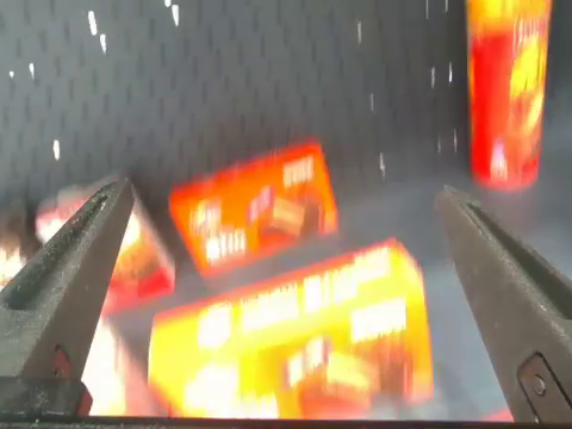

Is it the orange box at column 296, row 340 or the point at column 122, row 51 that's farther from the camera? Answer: The farther one is the point at column 122, row 51.
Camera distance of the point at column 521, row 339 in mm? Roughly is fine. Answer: Close to 82 mm.
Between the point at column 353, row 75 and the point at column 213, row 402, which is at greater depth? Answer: That would be the point at column 353, row 75.
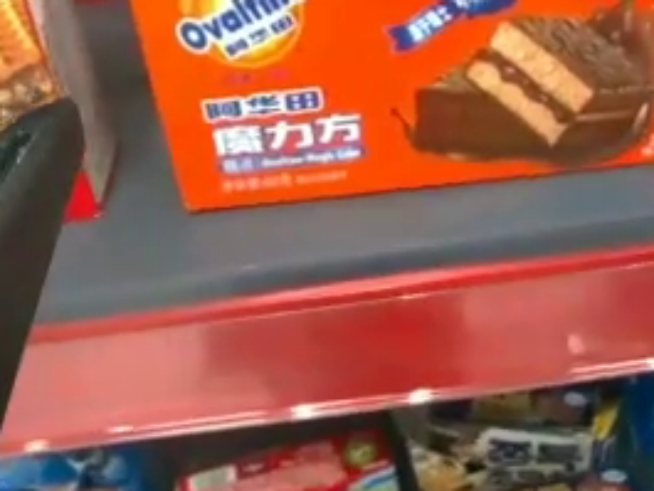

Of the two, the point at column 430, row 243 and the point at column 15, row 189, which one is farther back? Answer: That's the point at column 430, row 243.
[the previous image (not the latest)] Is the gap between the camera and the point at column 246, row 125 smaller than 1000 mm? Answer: yep
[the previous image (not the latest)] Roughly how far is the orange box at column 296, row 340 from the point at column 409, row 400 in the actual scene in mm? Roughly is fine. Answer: ~105 mm
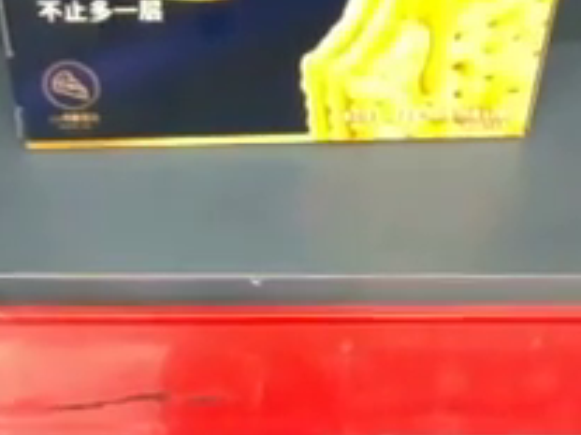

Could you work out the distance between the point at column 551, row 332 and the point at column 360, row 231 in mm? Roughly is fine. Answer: About 60 mm.
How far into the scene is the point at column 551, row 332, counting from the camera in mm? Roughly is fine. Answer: Somewhere near 256 mm.
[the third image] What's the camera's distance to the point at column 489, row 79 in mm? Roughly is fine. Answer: 296 mm.
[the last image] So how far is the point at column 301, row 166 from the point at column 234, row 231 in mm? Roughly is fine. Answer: Close to 39 mm.
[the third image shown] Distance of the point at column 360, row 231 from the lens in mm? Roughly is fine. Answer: That's 270 mm.
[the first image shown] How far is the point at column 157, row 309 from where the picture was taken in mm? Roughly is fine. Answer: The point at column 157, row 309 sits about 422 mm away.
